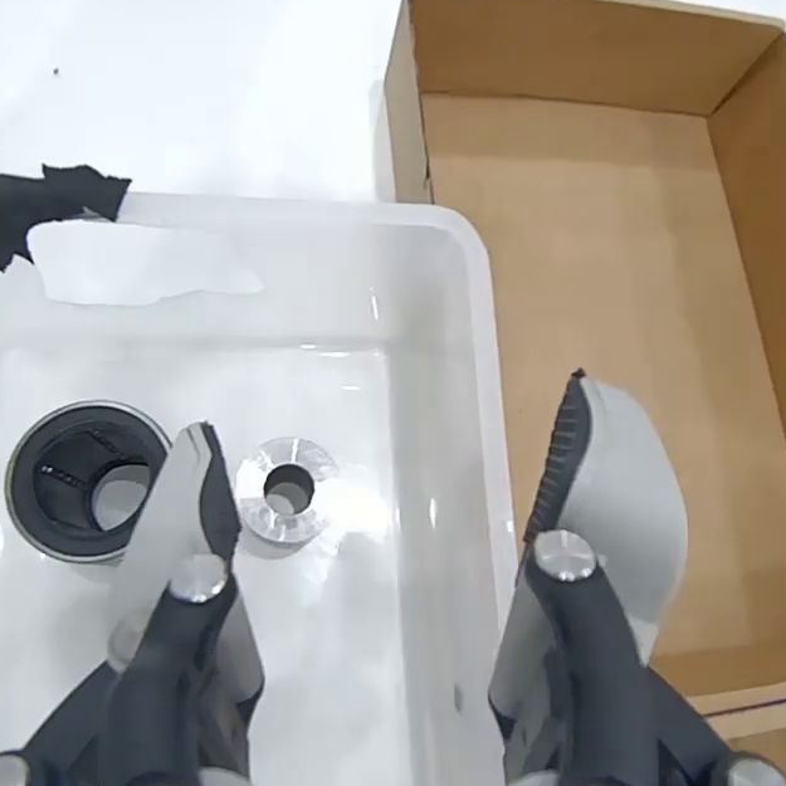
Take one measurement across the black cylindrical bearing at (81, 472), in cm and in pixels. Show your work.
Physical span ~ 5.0 cm
Endpoints: (45, 553), (112, 403)
Apparent span = sqrt((112 - 45)**2 + (553 - 403)**2) = 164 px
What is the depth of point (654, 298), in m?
0.326
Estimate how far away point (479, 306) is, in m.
0.198
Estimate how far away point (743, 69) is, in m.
0.331
